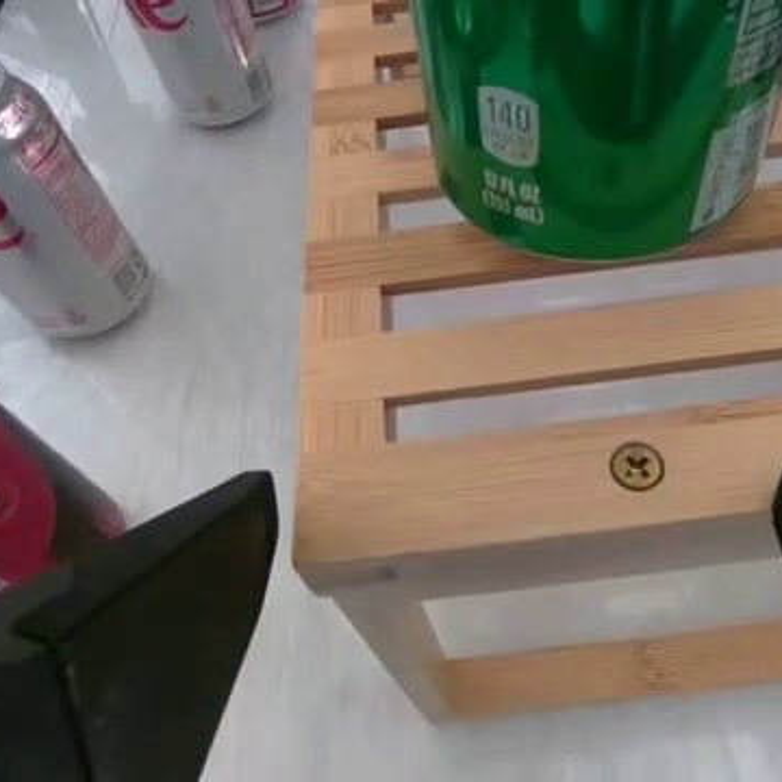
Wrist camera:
Could you work out how far sideways the hand has to go to line up with the silver can at (216, 42) in mm? Leave out the unit. Count left as positive. Answer: 162
wrist view, fingers at the silver can at (216, 42), up or down? Answer: up
How far is it, along the gripper's heading, from the fingertips to the silver can at (216, 42) in mm? Leave out the unit. Answer: 362
